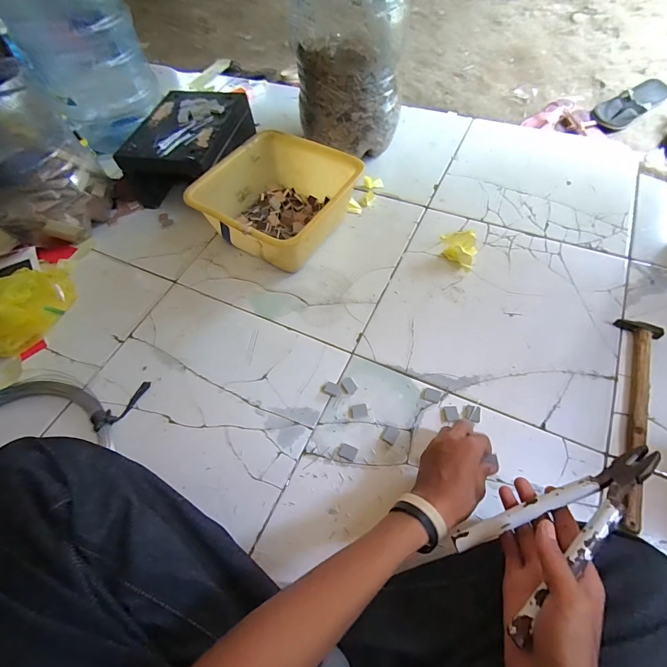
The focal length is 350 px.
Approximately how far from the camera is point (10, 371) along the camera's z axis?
2.068 ft

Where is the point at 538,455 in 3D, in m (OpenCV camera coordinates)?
(0.297, 0.176, 0.513)

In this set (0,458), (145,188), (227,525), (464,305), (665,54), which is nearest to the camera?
(0,458)

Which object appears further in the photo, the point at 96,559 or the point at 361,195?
the point at 361,195

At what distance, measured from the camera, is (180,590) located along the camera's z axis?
0.339m

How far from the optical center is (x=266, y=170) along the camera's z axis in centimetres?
78.0

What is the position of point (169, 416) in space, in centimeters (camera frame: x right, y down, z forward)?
(-26.3, 13.3, 56.7)

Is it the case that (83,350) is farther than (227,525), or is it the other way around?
(83,350)

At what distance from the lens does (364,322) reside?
0.642m

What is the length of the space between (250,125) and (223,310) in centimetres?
47.2

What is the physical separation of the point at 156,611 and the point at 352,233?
2.144 feet

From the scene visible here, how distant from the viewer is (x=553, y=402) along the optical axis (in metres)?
0.546

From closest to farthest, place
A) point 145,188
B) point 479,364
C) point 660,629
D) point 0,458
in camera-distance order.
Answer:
point 660,629 → point 0,458 → point 479,364 → point 145,188

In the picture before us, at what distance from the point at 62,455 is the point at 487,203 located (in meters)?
0.837

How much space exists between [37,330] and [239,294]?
363 millimetres

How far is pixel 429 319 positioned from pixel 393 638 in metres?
0.448

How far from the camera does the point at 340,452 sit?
53.2 cm

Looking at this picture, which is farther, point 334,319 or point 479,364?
point 334,319

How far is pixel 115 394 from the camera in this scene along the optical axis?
0.588 meters

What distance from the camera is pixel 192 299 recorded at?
2.170ft

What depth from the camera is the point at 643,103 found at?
39.76 inches

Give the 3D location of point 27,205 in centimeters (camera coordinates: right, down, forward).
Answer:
(-57.7, -24.1, 66.8)

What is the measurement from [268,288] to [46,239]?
0.476m
